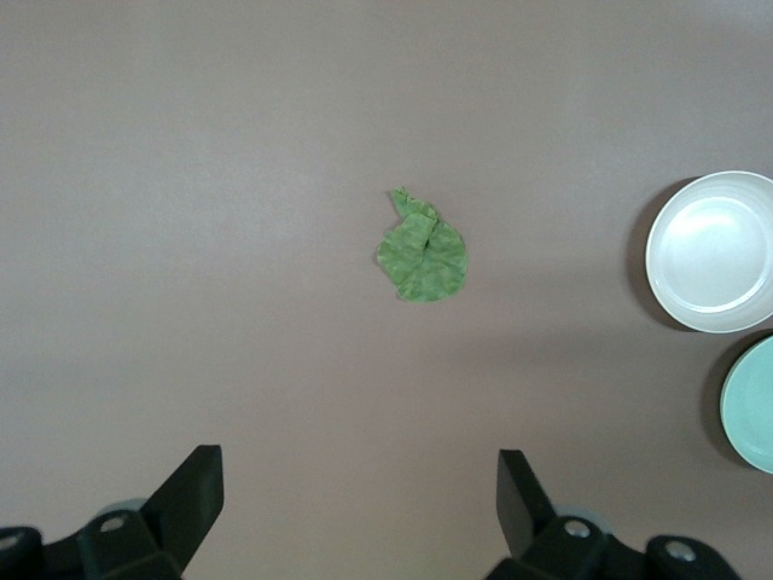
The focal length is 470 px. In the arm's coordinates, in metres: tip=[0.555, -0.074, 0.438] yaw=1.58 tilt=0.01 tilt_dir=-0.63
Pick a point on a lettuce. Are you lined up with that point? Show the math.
Lettuce: pixel (419, 254)
Where the gripper would land: (385, 310)
Gap right in the picture ≈ 0.045 m
Gap up in the picture ≈ 0.071 m
Picture right, in the arm's axes = (cos(yaw), sin(yaw)) = (cos(1.58), sin(1.58)) = (-0.009, 1.000)
Picture up, in the arm's axes = (-sin(yaw), cos(yaw)) = (-1.000, -0.009)
Move = gap right × picture right + gap up × picture up = 0.045 × (-0.009, 1.000) + 0.071 × (-1.000, -0.009) = (-0.071, 0.044) m
New position = tip + move = (0.555, -0.074) + (-0.071, 0.044) = (0.484, -0.030) m
Length of the move = √((-0.071)² + 0.044²) = 0.084 m
Lined up (within 0.02 m)? 0.084 ≥ 0.02, so no
